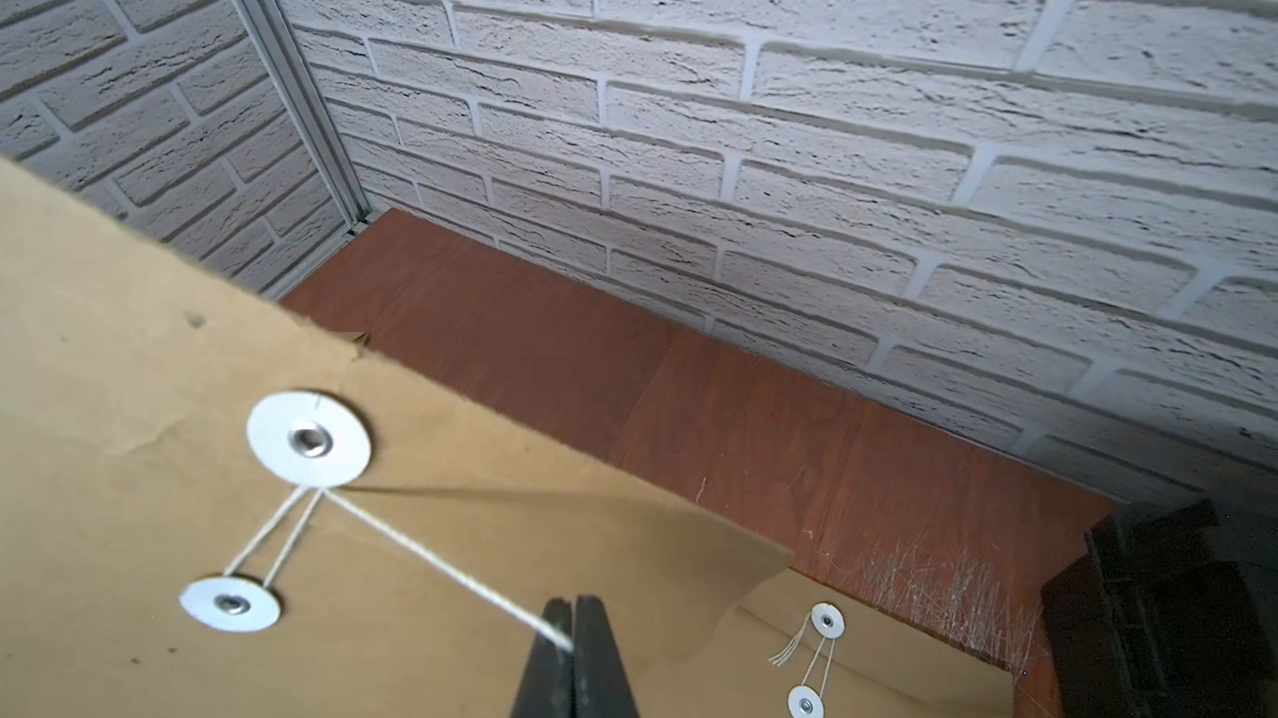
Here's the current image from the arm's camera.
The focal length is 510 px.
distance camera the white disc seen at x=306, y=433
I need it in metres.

The depth is 0.09 metres.

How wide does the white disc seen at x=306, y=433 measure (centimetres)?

2 centimetres wide.

